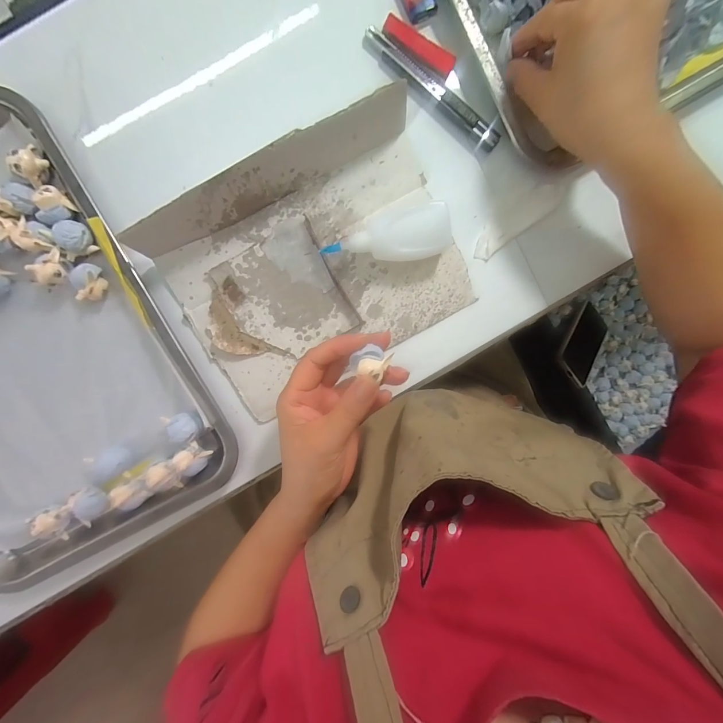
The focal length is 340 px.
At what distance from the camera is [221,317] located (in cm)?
29.2

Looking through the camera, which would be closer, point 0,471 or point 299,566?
point 299,566

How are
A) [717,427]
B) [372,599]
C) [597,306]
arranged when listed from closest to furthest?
[372,599] < [717,427] < [597,306]

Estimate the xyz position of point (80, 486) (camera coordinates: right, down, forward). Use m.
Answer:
(-0.251, 0.112, 0.303)

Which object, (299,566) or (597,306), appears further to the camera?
(597,306)

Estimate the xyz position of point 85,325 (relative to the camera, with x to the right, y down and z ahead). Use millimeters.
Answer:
(-234, -30, 287)

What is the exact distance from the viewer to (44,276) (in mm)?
258

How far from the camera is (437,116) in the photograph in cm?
28.4

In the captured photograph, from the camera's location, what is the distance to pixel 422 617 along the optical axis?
191mm

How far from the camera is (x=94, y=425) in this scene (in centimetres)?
29.6

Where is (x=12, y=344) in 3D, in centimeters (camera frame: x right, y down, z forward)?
(-29.0, -1.4, 28.1)

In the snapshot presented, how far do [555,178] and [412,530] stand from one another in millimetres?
304

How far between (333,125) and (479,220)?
144mm

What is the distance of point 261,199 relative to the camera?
274 mm

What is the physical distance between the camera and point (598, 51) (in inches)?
8.17

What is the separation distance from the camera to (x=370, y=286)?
0.300 meters

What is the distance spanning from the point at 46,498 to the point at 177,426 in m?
0.142

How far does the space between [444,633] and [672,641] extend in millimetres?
100

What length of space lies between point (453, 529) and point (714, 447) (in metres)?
0.169

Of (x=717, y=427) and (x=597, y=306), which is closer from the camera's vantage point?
(x=717, y=427)

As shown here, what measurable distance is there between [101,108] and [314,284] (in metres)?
0.221

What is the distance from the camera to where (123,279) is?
0.268m

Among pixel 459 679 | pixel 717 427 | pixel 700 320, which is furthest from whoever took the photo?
pixel 700 320
